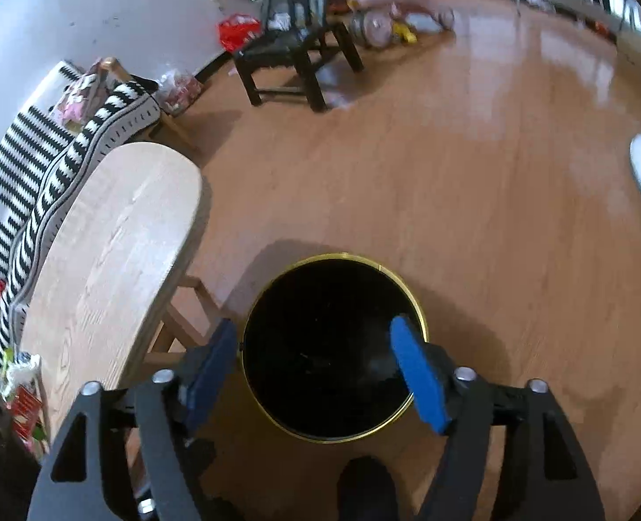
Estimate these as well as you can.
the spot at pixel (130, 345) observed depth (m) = 0.176
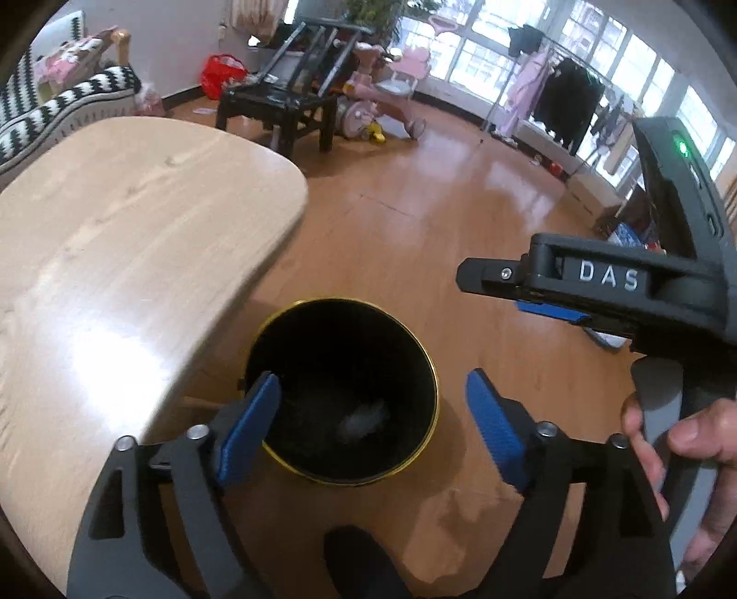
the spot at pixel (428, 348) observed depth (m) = 0.685
